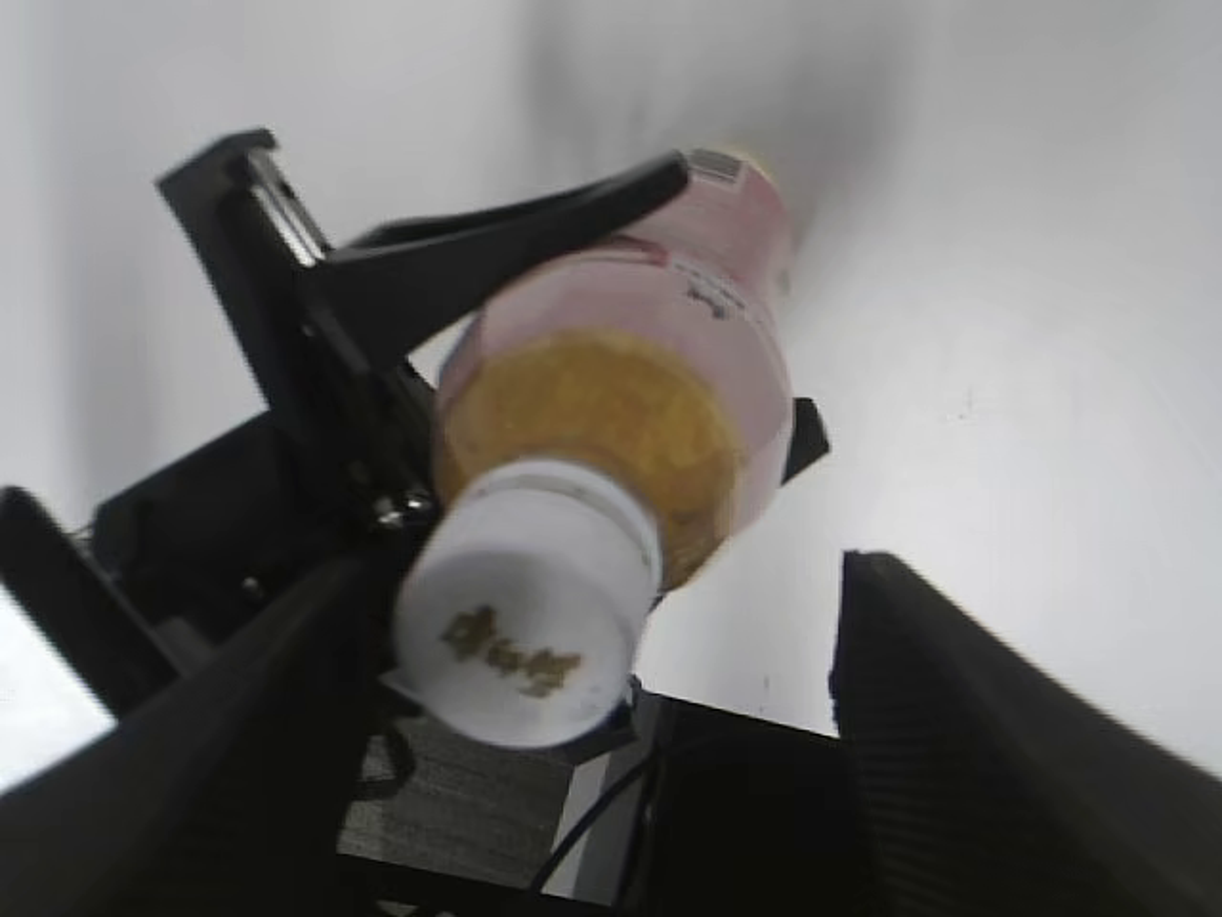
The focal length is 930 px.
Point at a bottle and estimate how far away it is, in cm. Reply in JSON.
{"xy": [617, 400], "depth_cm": 14.9}
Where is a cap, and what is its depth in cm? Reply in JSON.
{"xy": [524, 602], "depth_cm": 11.9}
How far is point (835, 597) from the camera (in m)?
0.35
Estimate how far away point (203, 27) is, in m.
0.35
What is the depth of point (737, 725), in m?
0.39
